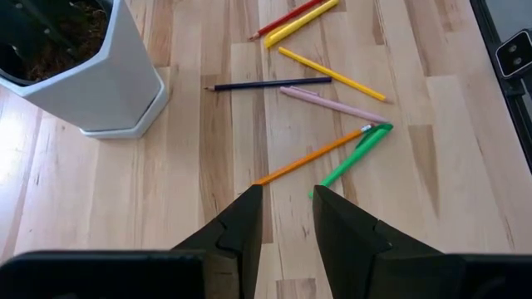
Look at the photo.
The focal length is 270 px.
Input: Seen from the wrist camera, is moving the yellow pencil at (285, 52) toward the green pen at (376, 134) a move to the right or to the left?
Output: right
Input: Is the pale pink pen at (298, 92) close enough for the gripper's fingertips, given they can travel 350 mm at most?
Output: Yes
Input: Is the orange pencil at (312, 156) right or left of the gripper's fingertips from this viewpoint?
Output: right
Input: With the yellow pencil at (285, 52) as the fixed target, is the green pen at (376, 134) moved down or up in the image?
Output: up
